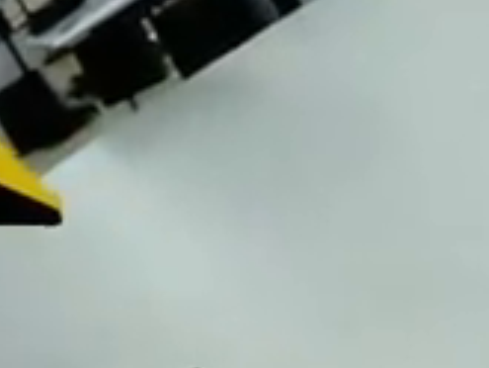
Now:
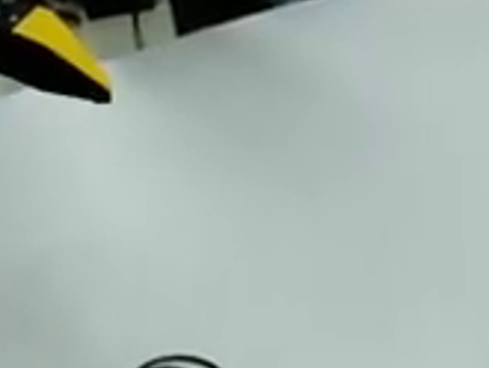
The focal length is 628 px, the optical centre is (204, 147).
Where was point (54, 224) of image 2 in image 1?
[54, 327]
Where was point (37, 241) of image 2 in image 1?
[38, 351]
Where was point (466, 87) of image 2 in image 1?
[457, 54]
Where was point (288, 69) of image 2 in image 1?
[271, 96]
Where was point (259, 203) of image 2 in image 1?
[256, 248]
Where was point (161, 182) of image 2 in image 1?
[154, 254]
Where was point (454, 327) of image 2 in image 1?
out of view
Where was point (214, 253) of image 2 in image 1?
[215, 318]
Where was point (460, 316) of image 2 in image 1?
out of view
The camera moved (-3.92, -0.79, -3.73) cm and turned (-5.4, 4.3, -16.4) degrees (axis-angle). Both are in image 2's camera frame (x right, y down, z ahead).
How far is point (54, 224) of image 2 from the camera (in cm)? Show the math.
In image 1: (54, 327)
Lens distortion: too large to triangulate
Depth ~ 36.9 cm
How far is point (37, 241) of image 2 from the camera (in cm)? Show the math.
In image 1: (38, 351)
Lens distortion: too large to triangulate
Depth ~ 35.5 cm
